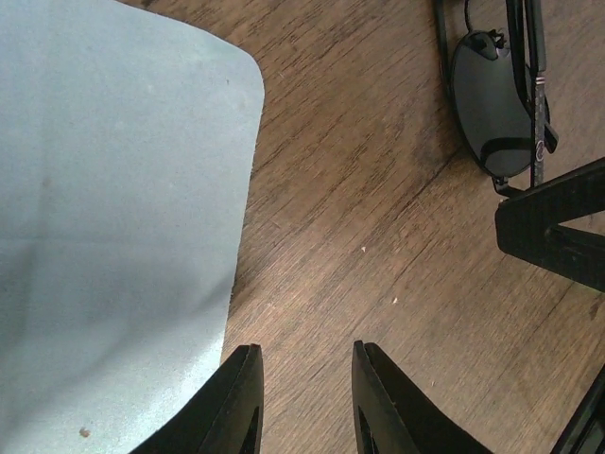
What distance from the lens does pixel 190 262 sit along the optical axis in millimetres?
111

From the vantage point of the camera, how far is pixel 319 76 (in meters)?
0.122

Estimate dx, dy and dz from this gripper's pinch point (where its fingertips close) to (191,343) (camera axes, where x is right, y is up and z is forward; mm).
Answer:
(-36, 0, 19)

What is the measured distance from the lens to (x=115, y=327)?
10.3 cm

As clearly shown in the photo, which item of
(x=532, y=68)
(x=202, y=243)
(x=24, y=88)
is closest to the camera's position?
(x=24, y=88)

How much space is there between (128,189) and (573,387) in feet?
0.893

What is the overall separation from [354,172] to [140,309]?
0.083 m

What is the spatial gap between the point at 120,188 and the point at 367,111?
0.085m

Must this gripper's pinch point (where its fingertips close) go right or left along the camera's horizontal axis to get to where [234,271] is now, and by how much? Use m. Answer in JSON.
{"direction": "left", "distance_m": 0.023}

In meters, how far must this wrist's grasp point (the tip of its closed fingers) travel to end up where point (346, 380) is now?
0.056

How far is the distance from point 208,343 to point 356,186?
73 mm

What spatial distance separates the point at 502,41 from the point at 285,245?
0.399 ft

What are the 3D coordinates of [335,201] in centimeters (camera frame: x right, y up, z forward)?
(1.0, 1.0, 13.1)

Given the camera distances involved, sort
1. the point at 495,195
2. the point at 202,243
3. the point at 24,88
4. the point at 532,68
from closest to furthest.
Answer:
1. the point at 24,88
2. the point at 202,243
3. the point at 532,68
4. the point at 495,195

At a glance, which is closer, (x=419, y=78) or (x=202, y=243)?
(x=202, y=243)

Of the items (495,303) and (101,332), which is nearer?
(101,332)

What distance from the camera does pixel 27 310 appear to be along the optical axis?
0.093 meters

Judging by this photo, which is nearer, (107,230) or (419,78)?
(107,230)

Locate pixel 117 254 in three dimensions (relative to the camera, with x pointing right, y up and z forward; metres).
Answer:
(-0.052, -0.007, 0.101)

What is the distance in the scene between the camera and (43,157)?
91 mm

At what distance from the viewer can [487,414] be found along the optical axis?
0.190 metres

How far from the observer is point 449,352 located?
0.170 metres

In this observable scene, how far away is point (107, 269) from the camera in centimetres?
10.0

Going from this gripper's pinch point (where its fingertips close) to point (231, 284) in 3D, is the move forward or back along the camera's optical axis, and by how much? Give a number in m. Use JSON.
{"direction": "forward", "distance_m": 0.022}

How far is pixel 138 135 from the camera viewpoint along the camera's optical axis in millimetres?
100

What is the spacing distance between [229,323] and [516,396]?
0.173 meters

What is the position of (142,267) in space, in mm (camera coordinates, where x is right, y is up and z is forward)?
(-46, -10, 105)
